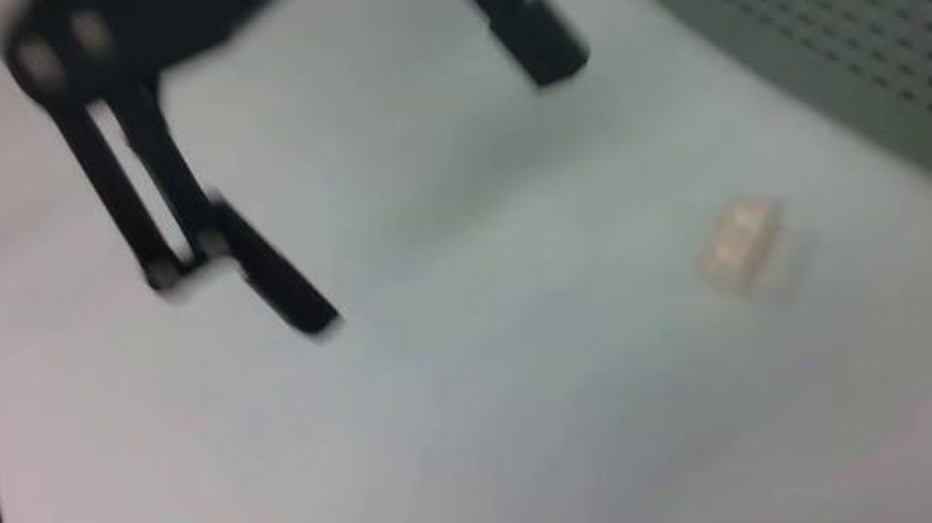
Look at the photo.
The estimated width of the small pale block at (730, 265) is 18 mm.
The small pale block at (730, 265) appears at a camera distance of 343 mm.
